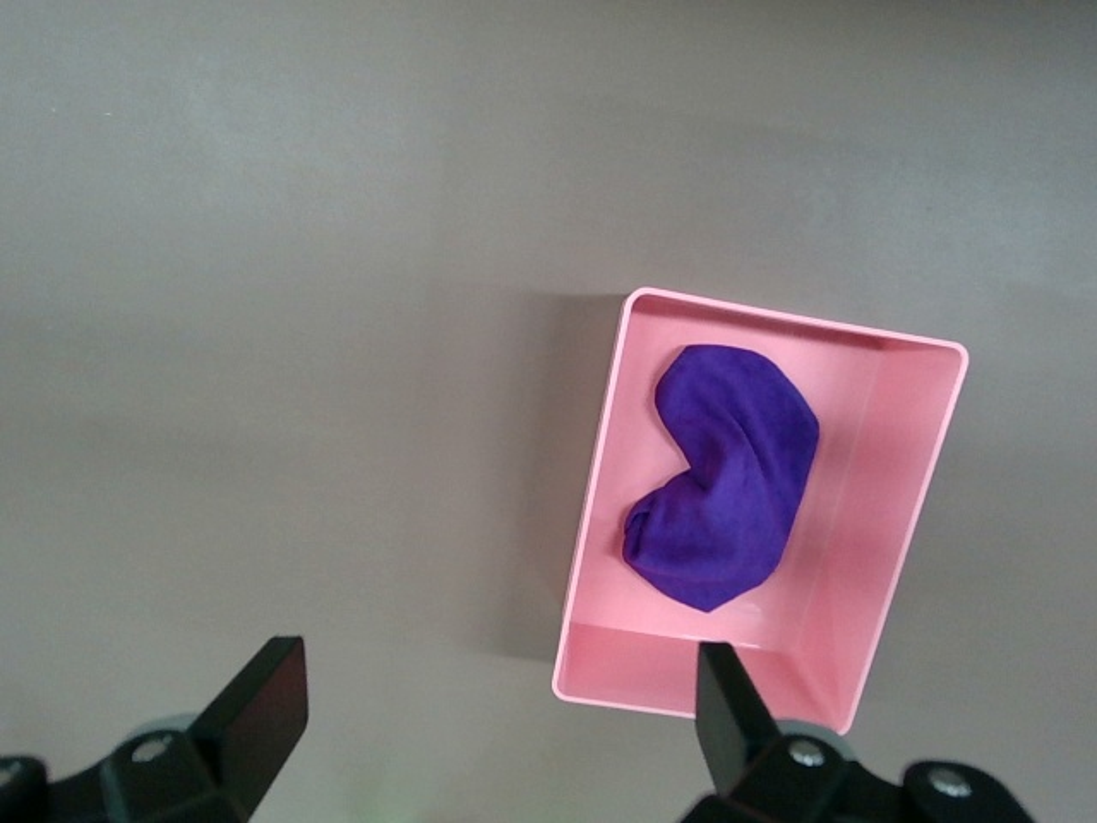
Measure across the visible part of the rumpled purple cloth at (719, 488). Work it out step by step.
Physical size ~ 22.8 cm
Endpoints: (692, 607), (752, 352)
Size in pixels = sqrt((752 - 692)**2 + (607 - 352)**2) = 262 px
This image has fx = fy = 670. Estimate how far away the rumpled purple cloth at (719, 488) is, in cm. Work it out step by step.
Depth = focal length * physical size / size in pixels = 670 * 22.8 / 262 = 58.3 cm
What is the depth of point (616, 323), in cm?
54.8
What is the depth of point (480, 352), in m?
0.552
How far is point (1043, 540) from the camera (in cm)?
59.3
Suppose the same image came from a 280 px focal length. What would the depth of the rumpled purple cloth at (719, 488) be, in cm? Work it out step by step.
Depth = focal length * physical size / size in pixels = 280 * 22.8 / 262 = 24.4 cm
